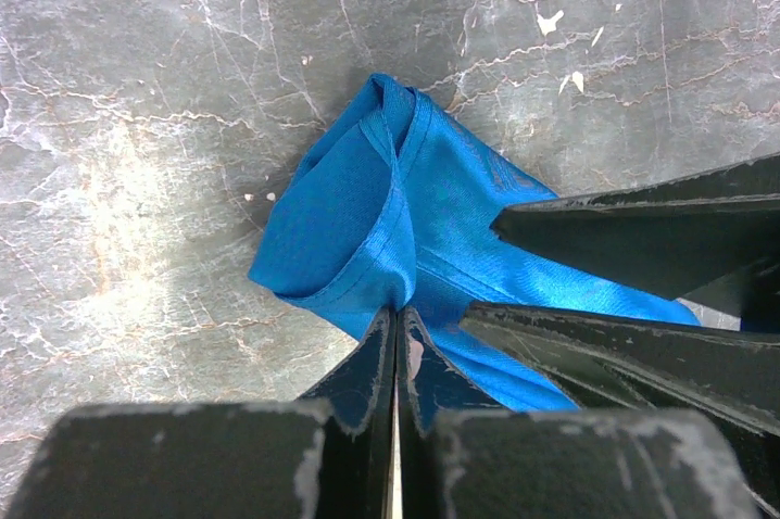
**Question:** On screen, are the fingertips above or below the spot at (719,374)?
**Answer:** above

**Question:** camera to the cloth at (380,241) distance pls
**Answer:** ~13.0 cm

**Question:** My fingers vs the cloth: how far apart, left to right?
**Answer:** 0.4 cm left

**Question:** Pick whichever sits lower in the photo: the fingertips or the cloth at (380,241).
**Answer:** the fingertips

